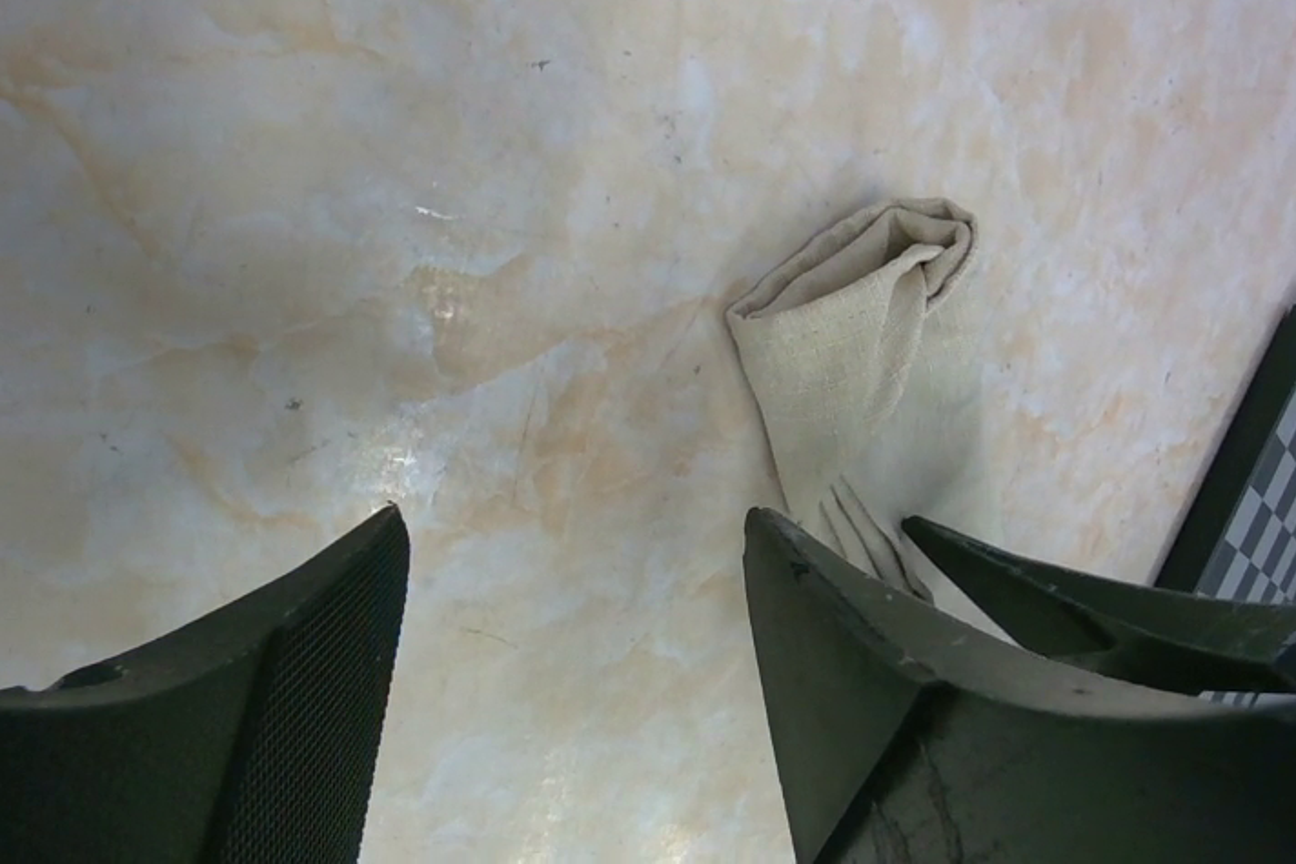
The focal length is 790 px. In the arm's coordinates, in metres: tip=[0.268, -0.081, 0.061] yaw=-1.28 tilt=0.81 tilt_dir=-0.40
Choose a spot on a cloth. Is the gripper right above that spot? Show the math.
Cloth: at (856, 326)
Spot straight below the gripper: (463, 461)
Error right in the image ≈ 0.106 m
Error up in the image ≈ 0.027 m
Image right, in the arm's axes = (cos(yaw), sin(yaw)) = (cos(-1.28), sin(-1.28)) = (0.287, -0.958)
Image up, in the arm's axes = (-sin(yaw), cos(yaw)) = (0.958, 0.287)
Move = error right × image right + error up × image up = 0.106 × (0.287, -0.958) + 0.027 × (0.958, 0.287) = (0.056, -0.094) m
Goal = tip + move = (0.268, -0.081) + (0.056, -0.094) = (0.324, -0.175) m
Distance to move = √(0.056² + (-0.094)²) = 0.109 m
Lined up (within 0.02 m)? 0.109 ≥ 0.02, so no
